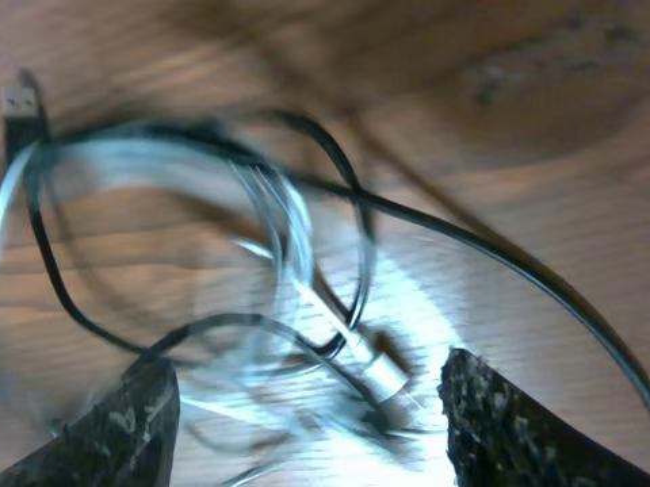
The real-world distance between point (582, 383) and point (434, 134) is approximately 10.6 cm.
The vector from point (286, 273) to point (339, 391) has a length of 5.6 cm.
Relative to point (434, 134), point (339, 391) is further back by 3.5 cm.
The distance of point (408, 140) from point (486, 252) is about 4.9 cm.
